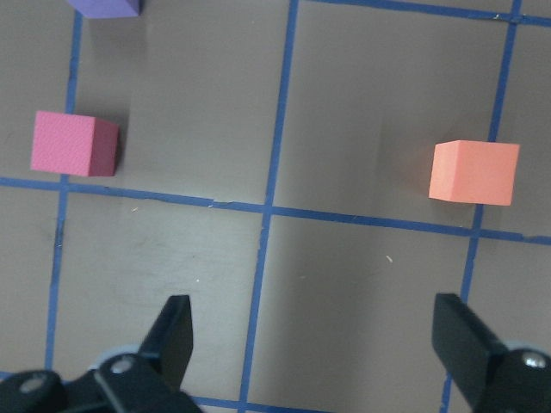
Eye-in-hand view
**Is the pink block at <71, 144> higher or lower than the gripper's aim point in the wrist camera, and by what distance?**
It's 4.8 centimetres up.

**Is the orange block at <473, 171> leftwards compared to the claw? Answer yes or no.**
No

**Which way and how far, horizontally and vertically, to line the fingers up with the blue tape grid at <513, 17>?**
Jog 23.5 centimetres to the right and 18.2 centimetres up.

**Determine if the end effector, advanced 50 centimetres along its pointing direction, would still be short of the orange block at <473, 171>. Answer yes or no.**
No

